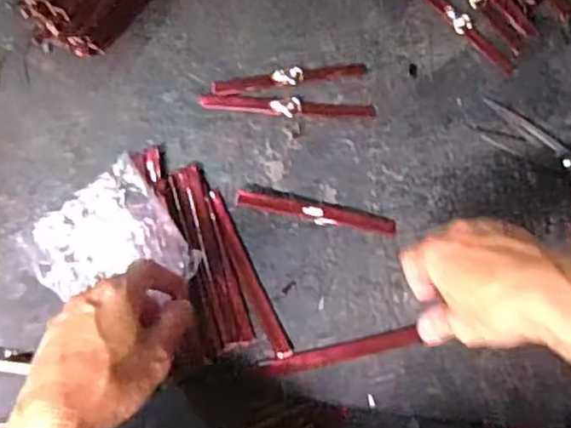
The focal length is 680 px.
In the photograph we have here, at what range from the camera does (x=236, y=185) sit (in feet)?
1.98

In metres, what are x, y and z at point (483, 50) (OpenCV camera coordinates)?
(0.186, -0.153, 0.612)

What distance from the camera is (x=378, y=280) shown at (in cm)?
57.4

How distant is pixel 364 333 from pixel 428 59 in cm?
25.4

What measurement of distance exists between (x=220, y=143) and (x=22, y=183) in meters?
0.18

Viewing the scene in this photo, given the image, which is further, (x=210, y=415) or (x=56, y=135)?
(x=56, y=135)

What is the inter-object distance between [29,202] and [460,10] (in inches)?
16.95

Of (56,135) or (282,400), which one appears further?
(56,135)

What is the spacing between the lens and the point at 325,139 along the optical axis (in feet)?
1.99

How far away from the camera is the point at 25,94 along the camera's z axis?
2.082 feet

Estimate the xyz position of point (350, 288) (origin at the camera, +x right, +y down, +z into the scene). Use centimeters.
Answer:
(5.5, 6.0, 57.6)

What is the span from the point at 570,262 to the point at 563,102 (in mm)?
263

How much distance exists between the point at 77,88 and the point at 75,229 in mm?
136

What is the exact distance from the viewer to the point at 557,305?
366 mm

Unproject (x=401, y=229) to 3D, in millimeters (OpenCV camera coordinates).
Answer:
(100, 11, 584)

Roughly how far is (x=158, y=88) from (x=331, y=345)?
0.28 meters

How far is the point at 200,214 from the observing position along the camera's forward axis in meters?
0.59

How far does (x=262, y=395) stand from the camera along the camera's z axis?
561 mm

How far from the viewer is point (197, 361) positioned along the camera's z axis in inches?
22.11

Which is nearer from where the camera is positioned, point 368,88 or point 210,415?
point 210,415

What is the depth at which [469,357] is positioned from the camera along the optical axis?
557mm
